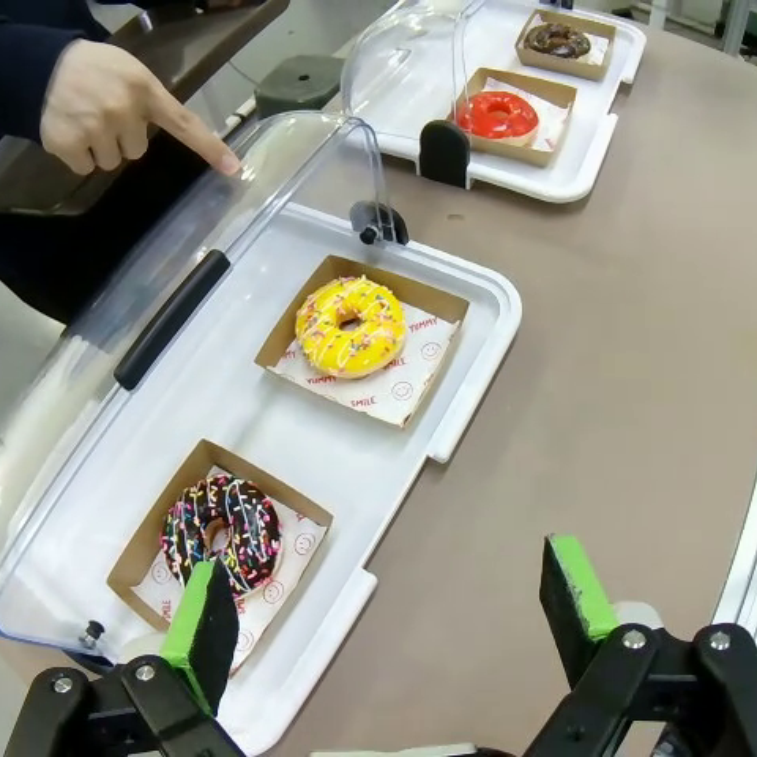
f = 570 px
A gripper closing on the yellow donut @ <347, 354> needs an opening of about 9.0cm.
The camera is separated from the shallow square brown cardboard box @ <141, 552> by 41.6cm.
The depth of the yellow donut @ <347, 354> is 46.4cm.
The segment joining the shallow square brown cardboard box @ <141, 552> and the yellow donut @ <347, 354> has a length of 23.3cm.
